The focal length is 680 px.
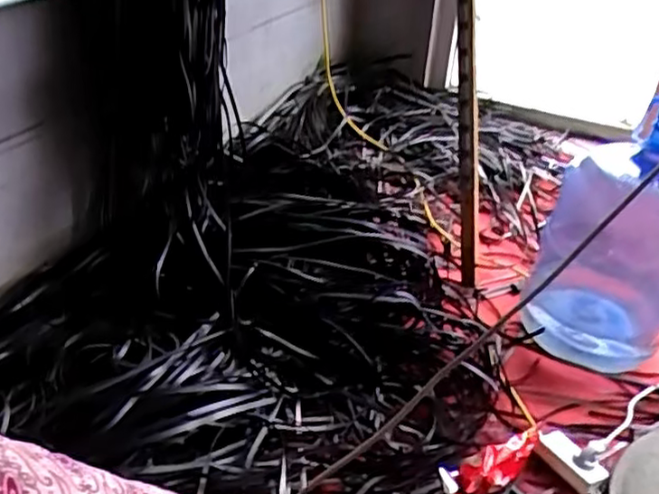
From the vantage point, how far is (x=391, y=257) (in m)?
1.416

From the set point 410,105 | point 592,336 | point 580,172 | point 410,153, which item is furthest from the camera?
point 410,105

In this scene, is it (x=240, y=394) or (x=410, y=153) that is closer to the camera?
(x=240, y=394)

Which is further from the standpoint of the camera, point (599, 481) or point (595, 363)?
point (595, 363)

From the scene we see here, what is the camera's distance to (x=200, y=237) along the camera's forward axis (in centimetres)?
128.9

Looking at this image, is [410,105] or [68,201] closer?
[68,201]

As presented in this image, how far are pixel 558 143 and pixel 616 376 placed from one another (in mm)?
1017

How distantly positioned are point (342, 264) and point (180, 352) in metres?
0.403

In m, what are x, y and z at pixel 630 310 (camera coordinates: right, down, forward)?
(0.589, 0.124, 1.376)

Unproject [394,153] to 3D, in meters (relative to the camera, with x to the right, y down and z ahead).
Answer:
(0.183, -0.264, 1.937)

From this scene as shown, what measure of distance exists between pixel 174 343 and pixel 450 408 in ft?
1.556

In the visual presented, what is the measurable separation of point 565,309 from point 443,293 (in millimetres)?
240

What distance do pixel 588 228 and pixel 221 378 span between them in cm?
74.8

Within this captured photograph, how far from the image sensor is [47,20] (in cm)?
115.0

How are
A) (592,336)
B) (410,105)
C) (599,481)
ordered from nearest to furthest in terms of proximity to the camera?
(599,481) < (592,336) < (410,105)

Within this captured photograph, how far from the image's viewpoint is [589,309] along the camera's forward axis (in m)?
1.356

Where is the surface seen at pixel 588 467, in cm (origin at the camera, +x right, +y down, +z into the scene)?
(39.3, 33.5, 106.4)

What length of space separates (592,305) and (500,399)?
318 millimetres

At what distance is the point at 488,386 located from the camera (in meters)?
1.189

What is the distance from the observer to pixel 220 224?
1.309m

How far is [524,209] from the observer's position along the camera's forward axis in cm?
176.9

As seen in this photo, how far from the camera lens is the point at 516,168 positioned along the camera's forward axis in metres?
1.915

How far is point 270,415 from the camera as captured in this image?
105.4 centimetres
